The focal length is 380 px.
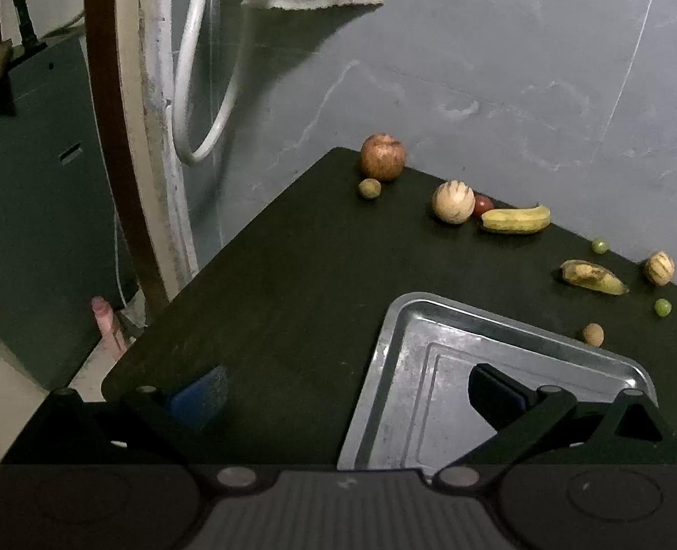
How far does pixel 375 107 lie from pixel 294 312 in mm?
344

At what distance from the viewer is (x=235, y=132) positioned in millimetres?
640

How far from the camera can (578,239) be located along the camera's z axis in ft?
1.599

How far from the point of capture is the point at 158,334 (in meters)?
0.299

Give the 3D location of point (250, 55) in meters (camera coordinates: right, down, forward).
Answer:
(-0.144, -0.352, 0.527)

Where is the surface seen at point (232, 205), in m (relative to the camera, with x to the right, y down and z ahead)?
(-0.219, -0.142, 0.754)

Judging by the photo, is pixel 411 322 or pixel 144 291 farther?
pixel 144 291

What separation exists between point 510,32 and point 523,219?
0.813 feet

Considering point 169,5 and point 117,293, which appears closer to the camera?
point 169,5

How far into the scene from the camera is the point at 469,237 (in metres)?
0.448

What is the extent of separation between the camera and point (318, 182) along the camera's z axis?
49.1 cm

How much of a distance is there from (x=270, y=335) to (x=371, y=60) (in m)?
0.399

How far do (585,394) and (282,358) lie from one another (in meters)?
0.287

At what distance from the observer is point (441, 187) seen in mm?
442

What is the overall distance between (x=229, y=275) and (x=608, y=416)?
0.334 meters

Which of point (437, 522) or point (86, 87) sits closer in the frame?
point (437, 522)

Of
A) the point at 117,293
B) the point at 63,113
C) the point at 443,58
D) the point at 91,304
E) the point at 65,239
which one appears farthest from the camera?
the point at 117,293

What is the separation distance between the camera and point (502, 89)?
0.427 m

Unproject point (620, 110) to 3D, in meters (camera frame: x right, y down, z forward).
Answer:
(0.372, -0.217, 0.364)

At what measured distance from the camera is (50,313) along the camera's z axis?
0.817 metres

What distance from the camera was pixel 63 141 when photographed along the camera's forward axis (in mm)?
695

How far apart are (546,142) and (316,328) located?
15.63 inches

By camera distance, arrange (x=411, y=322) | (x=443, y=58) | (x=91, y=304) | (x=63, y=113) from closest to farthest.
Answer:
1. (x=411, y=322)
2. (x=443, y=58)
3. (x=63, y=113)
4. (x=91, y=304)
